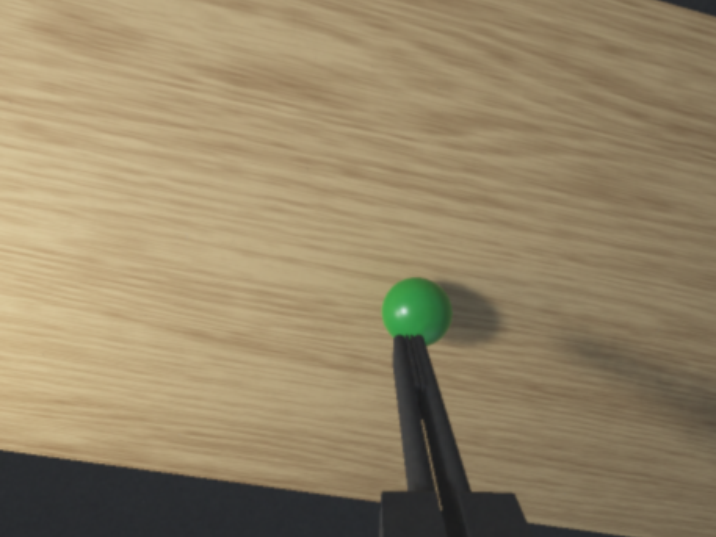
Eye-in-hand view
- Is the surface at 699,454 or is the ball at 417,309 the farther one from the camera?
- The surface at 699,454.
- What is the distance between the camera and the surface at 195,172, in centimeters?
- 28.9 centimeters.
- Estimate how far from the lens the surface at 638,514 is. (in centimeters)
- 42.5 centimeters.
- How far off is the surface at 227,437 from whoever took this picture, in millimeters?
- 386 millimeters.
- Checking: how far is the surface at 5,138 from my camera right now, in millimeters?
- 282 millimeters.
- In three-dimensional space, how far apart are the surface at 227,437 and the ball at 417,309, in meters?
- 0.303 meters.
